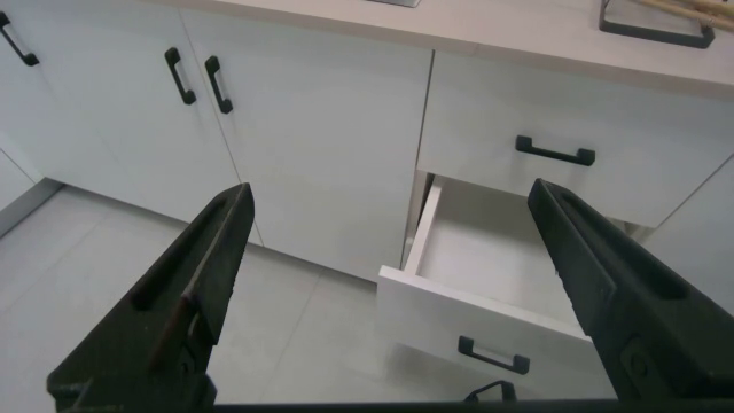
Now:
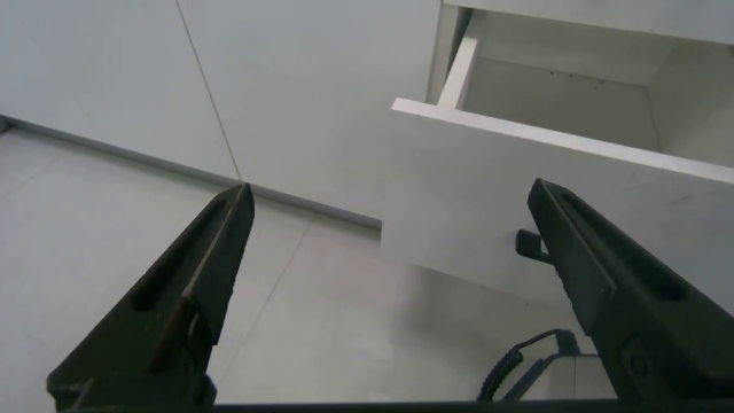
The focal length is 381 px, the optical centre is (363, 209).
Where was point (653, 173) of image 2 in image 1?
[528, 326]
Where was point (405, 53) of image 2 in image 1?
[392, 191]
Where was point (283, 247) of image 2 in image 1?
[297, 298]
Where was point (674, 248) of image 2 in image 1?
[550, 358]
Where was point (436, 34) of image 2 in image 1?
[413, 184]
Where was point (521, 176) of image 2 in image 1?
[457, 316]
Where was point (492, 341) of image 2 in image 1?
[461, 379]
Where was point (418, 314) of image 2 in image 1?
[404, 357]
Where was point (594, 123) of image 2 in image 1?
[533, 228]
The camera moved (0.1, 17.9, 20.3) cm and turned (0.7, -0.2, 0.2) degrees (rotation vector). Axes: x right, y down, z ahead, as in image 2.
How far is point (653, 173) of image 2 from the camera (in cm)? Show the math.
In image 1: (528, 326)
Lens distortion: small
Corrected for the turn = (528, 326) rotated by (-0.7, 0.2, -0.2) degrees = (531, 331)
Shift in y = 331 - 173 = 158 px
Pixels from centre = 331 - 209 = 122 px
Depth = (focal length · move down - pixels from centre · move ahead) / shift = (381 · 17.9 - 122 · 20.3) / 158 = (6819.9 - 2476.6) / 158 = 4343.3 / 158 = 27.5 cm
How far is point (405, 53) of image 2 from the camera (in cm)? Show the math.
In image 1: (392, 191)
Lens distortion: small
Corrected for the turn = (392, 191) rotated by (-0.7, 0.2, -0.2) degrees = (393, 196)
Shift in y = 196 - 53 = 143 px
Pixels from centre = 196 - 209 = -13 px
Depth = (focal length · move down - pixels from centre · move ahead) / shift = (381 · 17.9 - (-13) · 20.3) / 143 = (6819.9 - (-263.9)) / 143 = 7083.8 / 143 = 49.5 cm
